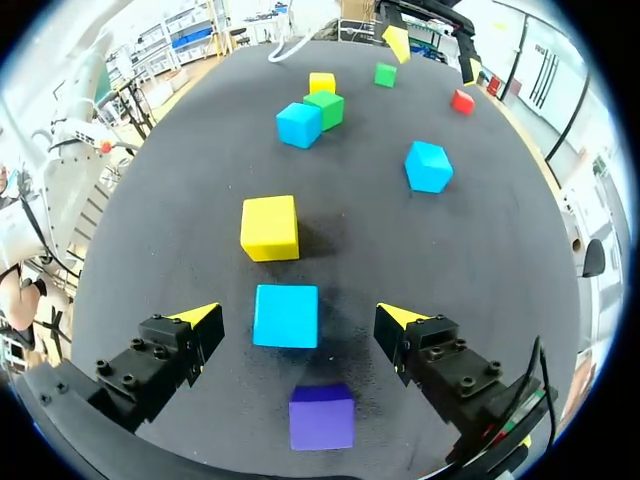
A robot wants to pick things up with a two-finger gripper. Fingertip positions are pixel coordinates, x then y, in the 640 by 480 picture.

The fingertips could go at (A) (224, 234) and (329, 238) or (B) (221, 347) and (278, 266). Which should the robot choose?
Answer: A

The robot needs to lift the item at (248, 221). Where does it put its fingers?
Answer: [[235, 238], [314, 234]]

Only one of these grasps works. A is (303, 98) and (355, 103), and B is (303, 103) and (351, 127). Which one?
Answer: B

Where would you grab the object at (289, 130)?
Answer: [[286, 148], [352, 115]]

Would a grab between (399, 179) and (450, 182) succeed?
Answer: Yes

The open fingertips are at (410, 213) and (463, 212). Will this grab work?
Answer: No

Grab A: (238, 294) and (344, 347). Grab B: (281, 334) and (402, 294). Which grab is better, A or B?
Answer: A

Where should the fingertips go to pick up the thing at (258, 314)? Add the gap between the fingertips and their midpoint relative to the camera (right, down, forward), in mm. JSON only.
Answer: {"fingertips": [[245, 317], [337, 319]], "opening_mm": 52, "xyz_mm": [-9, 49, 112]}

